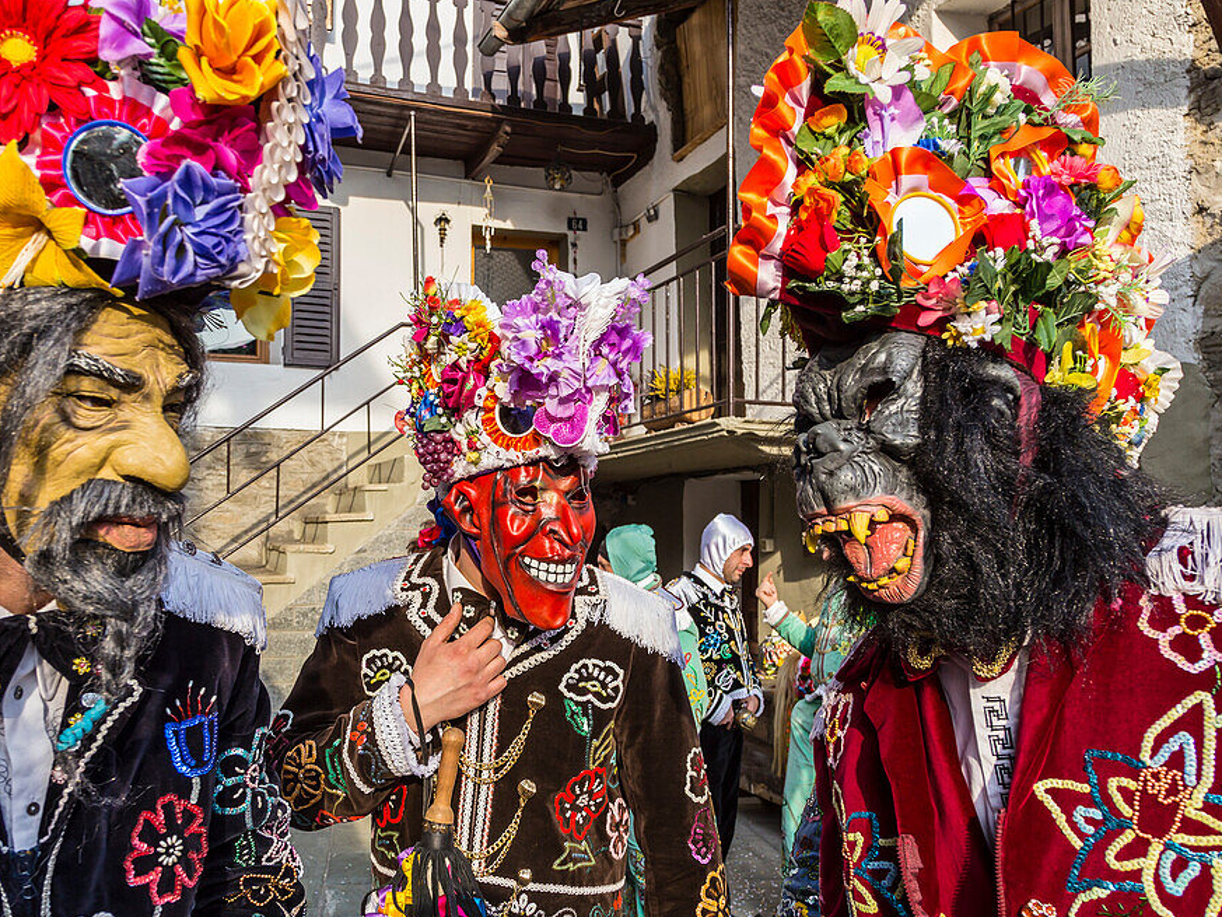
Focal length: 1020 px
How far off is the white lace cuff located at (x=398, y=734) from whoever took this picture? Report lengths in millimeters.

I'd say 1235 millimeters.

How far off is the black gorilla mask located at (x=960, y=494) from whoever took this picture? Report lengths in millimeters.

I'd say 923 millimeters.

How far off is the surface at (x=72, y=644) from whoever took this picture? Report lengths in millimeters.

I'd say 898 millimeters.

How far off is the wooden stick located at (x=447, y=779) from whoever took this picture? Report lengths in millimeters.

I'd say 1296 millimeters.

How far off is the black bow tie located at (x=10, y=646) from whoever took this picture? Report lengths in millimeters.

I'd say 862 millimeters.

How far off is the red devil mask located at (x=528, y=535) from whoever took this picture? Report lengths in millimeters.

I'd say 1427 millimeters.

